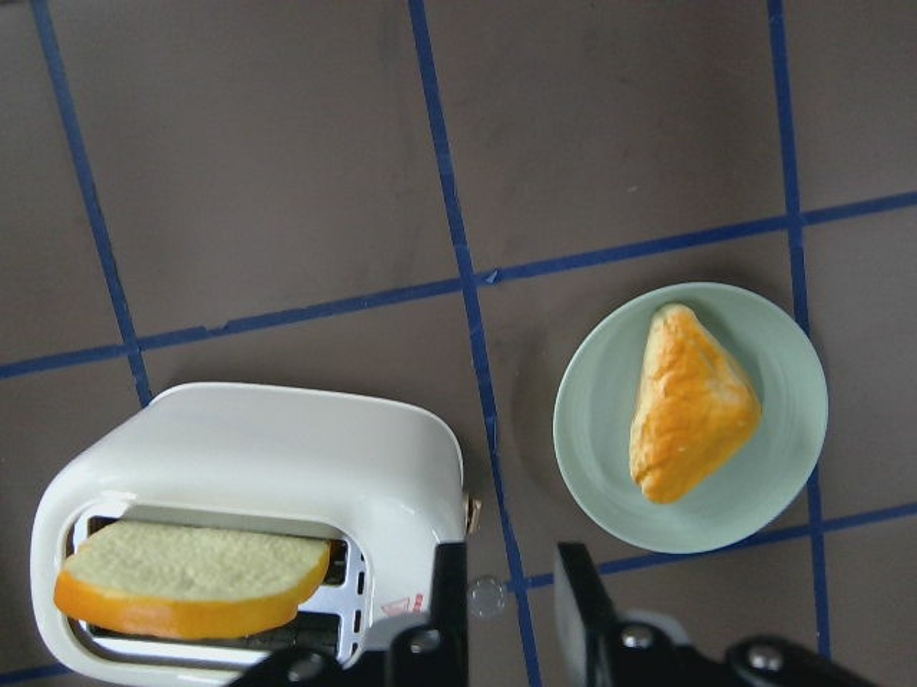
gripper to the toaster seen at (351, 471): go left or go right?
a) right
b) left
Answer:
b
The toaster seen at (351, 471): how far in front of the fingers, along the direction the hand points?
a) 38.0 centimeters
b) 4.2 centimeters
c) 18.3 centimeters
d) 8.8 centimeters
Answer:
c
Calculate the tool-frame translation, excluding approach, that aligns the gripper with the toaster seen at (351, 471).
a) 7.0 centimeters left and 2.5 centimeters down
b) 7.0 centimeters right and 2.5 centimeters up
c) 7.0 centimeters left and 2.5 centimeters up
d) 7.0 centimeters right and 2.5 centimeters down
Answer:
a
